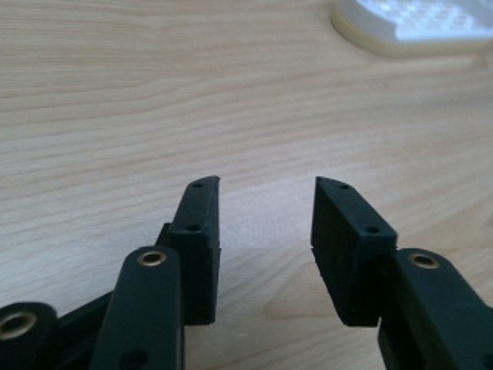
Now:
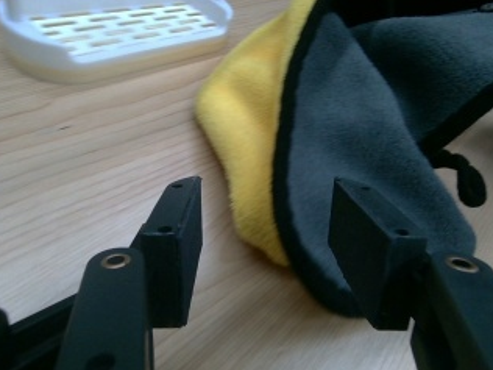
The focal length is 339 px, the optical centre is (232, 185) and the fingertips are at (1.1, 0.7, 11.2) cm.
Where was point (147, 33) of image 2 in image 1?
[433, 26]
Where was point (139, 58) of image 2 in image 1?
[432, 44]
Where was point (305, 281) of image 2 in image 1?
out of view
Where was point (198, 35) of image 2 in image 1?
[473, 34]
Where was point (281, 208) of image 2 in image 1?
out of view
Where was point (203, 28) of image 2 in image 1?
[473, 30]
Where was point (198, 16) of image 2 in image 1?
[466, 19]
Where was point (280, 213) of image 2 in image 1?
out of view
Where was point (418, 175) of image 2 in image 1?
out of view
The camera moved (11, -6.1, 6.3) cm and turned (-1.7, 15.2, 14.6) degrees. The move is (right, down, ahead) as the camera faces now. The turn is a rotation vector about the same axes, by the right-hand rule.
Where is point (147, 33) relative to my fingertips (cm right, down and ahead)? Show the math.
In image 1: (433, 26)
Lens distortion: small
With the camera's turn undone = (433, 26) rotated by (1.7, -15.2, -14.6) degrees = (287, -2)
Shift in x = 287 − 147 = 140 px
Pixels from centre = 287 − 232 = 55 px
Depth = (focal length × move right − pixels from centre × move ahead) / shift = (339 × 11 − 55 × 6.3) / 140 = (3729 − 346.5) / 140 = 3382.5 / 140 = 24.2 cm
Right of the camera = (x − centre x) × depth / focal length = (147 − 232) × 24.2 / 339 = -6.1 cm
Down from the camera = (y − centre y) × depth / focal length = (33 − 185) × 24.2 / 339 = -10.9 cm
Offset = (right, down, depth) − fingertips = (-6.1, -10.9, 24.2) − (1.1, 0.7, 11.2) = (-7.2, -11.6, 13.0) cm
Would the fingertips close on that exact spot? no
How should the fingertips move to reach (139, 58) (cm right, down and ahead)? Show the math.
In image 1: (432, 44)
Lens distortion: small
With the camera's turn undone = (432, 44) rotated by (1.7, -15.2, -14.6) degrees = (290, 15)
Shift in x = 290 − 139 = 151 px
Pixels from centre = 290 − 232 = 58 px
Depth = (focal length × move right − pixels from centre × move ahead) / shift = (339 × 11 − 58 × 6.3) / 151 = (3729 − 365.4) / 151 = 3363.6 / 151 = 22.3 cm
Right of the camera = (x − centre x) × depth / focal length = (139 − 232) × 22.3 / 339 = -6.1 cm
Down from the camera = (y − centre y) × depth / focal length = (58 − 185) × 22.3 / 339 = -8.4 cm
Offset = (right, down, depth) − fingertips = (-6.1, -8.4, 22.3) − (1.1, 0.7, 11.2) = (-7.2, -9.1, 11.1) cm
Would the fingertips close on that exact spot? no
